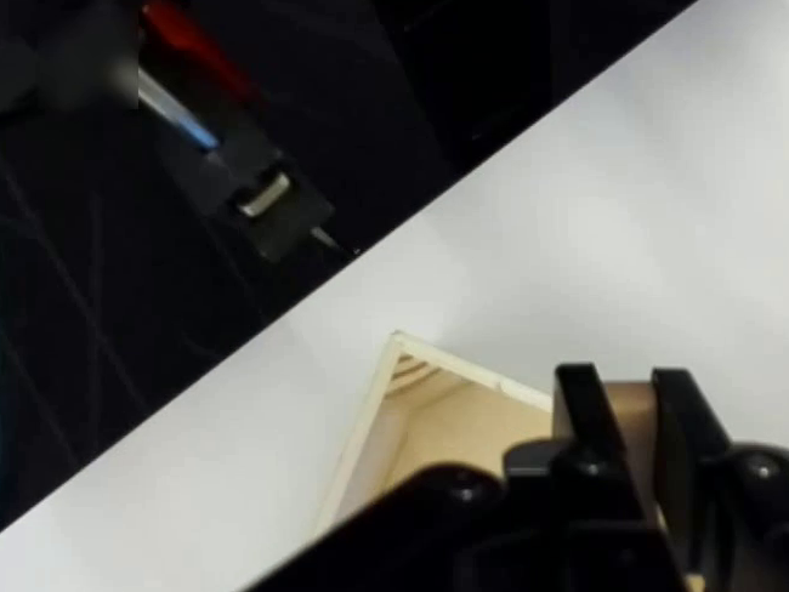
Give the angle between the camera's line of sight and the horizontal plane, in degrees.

76

